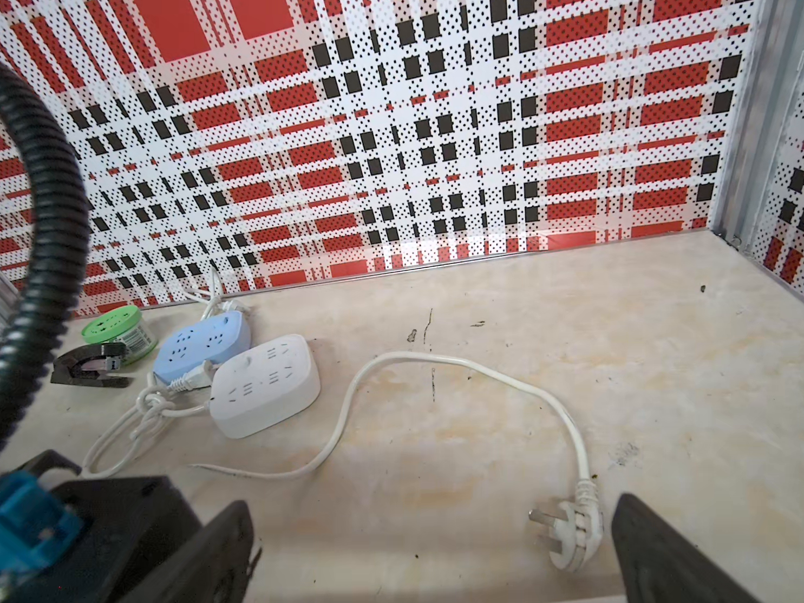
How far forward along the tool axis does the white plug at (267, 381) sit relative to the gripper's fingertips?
Along where the gripper points, the separation between its tips and the white plug at (267, 381) is 9.0 inches.

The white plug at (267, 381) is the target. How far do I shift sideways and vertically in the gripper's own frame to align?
The alignment correction needed for the white plug at (267, 381) in gripper coordinates is 6.0 inches to the left and 5.0 inches down.

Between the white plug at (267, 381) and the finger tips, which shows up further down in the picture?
The finger tips are further down in the picture.

